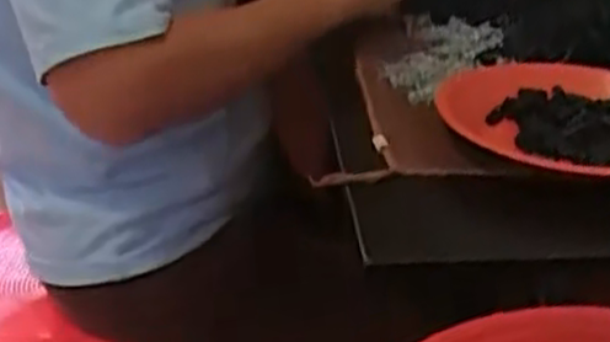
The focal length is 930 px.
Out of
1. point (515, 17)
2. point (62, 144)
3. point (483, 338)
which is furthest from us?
point (515, 17)

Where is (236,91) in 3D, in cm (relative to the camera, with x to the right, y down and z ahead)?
(-5.9, -6.9, 81.5)

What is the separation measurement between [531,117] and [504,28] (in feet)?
0.74

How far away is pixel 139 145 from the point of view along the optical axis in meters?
0.80

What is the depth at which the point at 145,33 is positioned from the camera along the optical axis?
67.1 centimetres

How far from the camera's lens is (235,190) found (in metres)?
0.90

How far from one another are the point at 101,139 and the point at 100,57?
0.12m

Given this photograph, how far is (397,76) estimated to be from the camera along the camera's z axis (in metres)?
0.79

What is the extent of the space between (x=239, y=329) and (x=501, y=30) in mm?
389

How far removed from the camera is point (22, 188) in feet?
3.06

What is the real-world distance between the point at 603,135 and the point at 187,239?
0.43 metres

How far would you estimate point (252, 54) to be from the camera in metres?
0.79

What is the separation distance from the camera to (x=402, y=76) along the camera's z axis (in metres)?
0.79

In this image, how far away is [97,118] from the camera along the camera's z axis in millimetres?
748

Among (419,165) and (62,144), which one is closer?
(419,165)

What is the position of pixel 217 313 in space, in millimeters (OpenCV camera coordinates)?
(-85, 138, 915)

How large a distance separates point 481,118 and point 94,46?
0.29 meters

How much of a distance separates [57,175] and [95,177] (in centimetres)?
4.2

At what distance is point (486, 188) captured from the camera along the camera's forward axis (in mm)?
635

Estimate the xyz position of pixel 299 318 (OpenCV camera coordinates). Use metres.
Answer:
(-0.005, 0.142, 0.906)

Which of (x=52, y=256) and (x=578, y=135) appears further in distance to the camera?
(x=52, y=256)

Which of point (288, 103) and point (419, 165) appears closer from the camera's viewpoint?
point (419, 165)

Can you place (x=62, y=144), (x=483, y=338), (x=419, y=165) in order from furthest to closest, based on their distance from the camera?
(x=62, y=144) > (x=419, y=165) > (x=483, y=338)
